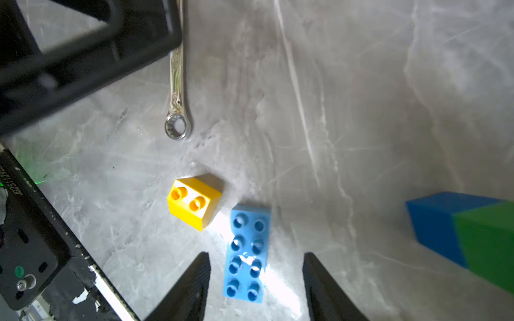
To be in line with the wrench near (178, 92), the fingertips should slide 71 mm to the left.
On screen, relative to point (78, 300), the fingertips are higher.
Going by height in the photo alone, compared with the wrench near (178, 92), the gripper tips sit lower.
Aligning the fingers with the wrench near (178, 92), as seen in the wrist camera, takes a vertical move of 66 mm up.
